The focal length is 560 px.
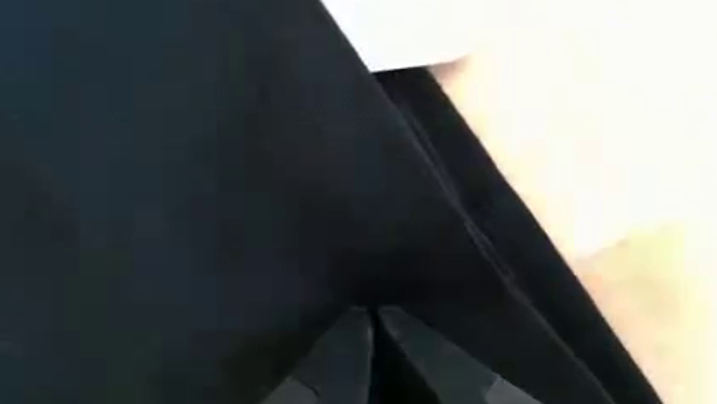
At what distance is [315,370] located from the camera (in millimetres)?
73

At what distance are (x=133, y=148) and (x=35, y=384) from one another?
59mm

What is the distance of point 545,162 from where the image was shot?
0.114 meters

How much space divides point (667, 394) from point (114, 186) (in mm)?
120

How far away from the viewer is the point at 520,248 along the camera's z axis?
0.113m

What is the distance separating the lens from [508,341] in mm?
111

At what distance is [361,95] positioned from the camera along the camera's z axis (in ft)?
0.371

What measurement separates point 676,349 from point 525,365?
29 mm

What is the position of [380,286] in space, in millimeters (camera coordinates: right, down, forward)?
(4, 17, 114)

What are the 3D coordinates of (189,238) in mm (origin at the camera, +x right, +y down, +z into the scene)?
(-36, 8, 116)

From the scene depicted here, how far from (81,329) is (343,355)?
0.072 m

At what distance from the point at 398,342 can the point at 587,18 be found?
0.245 ft

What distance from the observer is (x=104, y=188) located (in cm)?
11.6

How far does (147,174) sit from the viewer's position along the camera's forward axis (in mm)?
116

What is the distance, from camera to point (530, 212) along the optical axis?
0.113 m

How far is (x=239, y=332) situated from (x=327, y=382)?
0.052 m

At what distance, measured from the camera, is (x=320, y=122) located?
114mm

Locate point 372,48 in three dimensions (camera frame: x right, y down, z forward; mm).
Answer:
(2, -30, 112)
